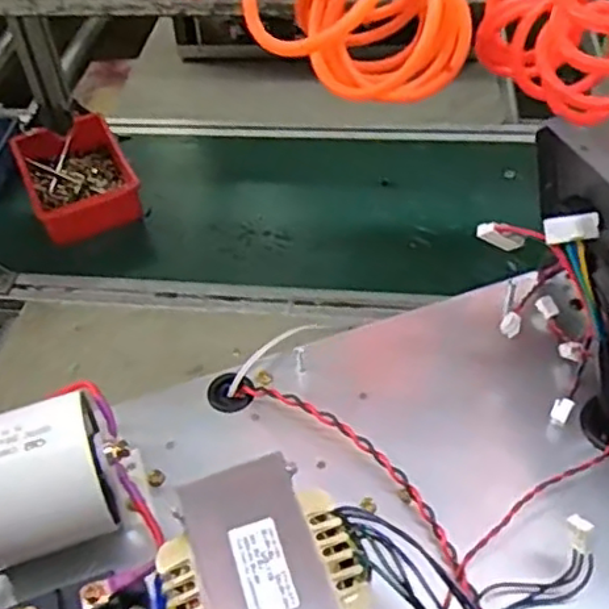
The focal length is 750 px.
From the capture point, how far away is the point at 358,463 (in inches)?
17.35

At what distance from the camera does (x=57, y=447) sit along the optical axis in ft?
1.231

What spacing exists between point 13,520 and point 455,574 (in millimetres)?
227

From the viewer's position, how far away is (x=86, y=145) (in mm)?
1014

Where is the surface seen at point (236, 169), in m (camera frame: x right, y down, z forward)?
(-0.098, -0.195, 1.065)

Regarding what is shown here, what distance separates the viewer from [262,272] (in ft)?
3.047

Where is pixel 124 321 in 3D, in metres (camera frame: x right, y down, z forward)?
(-0.203, 0.019, 0.837)

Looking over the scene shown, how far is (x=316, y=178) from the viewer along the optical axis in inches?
40.17

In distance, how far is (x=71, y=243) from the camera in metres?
0.937

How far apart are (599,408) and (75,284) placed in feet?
2.077

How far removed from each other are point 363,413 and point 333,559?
0.595ft

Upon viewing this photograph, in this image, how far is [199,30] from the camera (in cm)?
120.2

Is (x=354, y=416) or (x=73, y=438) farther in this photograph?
(x=354, y=416)

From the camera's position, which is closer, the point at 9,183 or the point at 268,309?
the point at 268,309

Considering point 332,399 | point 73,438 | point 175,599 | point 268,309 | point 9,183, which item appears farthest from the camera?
point 9,183

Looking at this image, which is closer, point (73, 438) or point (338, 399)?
point (73, 438)

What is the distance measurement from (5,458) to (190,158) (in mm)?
756

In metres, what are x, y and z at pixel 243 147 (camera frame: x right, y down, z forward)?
(-0.087, -0.226, 1.071)

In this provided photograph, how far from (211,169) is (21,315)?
35.6cm

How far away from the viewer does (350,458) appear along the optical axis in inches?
17.43

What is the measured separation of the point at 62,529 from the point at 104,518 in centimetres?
2.2

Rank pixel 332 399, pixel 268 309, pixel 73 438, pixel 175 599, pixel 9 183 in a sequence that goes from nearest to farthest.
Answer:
pixel 175 599, pixel 73 438, pixel 332 399, pixel 268 309, pixel 9 183

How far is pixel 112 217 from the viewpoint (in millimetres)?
937
